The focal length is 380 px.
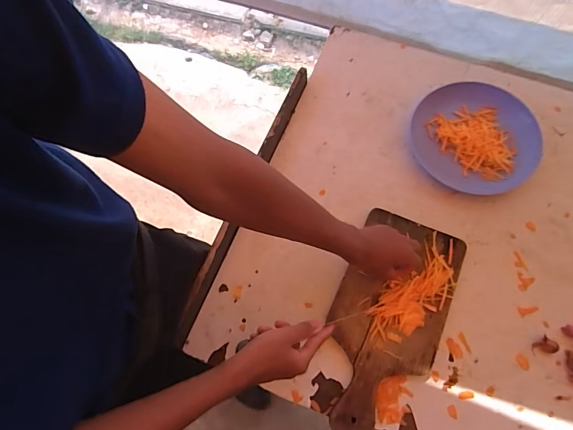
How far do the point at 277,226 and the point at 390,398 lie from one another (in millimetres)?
343

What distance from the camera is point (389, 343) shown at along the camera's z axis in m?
0.575

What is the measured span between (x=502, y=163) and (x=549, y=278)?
0.681 ft

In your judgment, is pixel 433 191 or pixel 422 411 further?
pixel 433 191

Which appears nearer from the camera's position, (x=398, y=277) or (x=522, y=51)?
(x=398, y=277)

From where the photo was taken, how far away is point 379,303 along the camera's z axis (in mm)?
590

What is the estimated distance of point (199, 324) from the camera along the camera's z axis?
607 millimetres

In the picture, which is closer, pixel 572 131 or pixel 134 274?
pixel 134 274

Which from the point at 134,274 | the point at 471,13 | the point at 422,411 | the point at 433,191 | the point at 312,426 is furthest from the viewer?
the point at 312,426

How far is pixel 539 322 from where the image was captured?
0.585m

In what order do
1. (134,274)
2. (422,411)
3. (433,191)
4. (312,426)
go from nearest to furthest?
(134,274) → (422,411) → (433,191) → (312,426)

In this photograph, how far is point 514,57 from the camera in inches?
31.56

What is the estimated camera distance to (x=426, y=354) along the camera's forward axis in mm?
563

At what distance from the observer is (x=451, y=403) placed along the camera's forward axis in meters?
0.552

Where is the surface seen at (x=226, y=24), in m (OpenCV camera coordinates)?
(-0.329, -1.049, 2.078)

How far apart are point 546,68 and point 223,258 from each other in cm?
78.1

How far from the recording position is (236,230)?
0.636 m

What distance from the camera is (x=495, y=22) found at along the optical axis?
2.436 ft

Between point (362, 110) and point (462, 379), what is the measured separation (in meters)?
0.499

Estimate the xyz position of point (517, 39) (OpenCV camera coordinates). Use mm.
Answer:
(465, -354, 758)

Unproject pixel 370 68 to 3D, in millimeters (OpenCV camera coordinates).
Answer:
(173, -302, 777)

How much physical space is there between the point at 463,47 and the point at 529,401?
69.5cm

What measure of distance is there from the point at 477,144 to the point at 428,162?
86 millimetres
